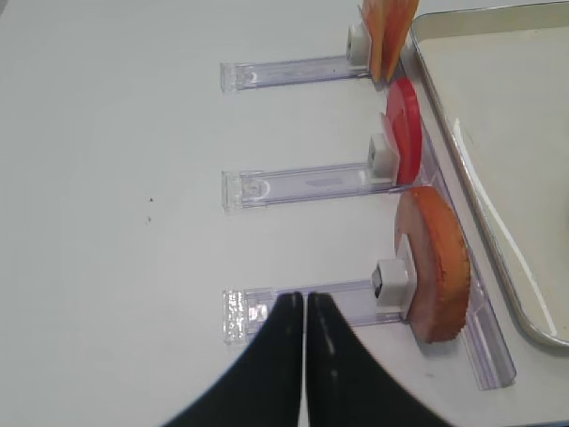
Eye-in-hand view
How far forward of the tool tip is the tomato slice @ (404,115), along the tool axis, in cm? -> 23.6 cm.
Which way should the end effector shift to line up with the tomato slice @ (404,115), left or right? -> Right.
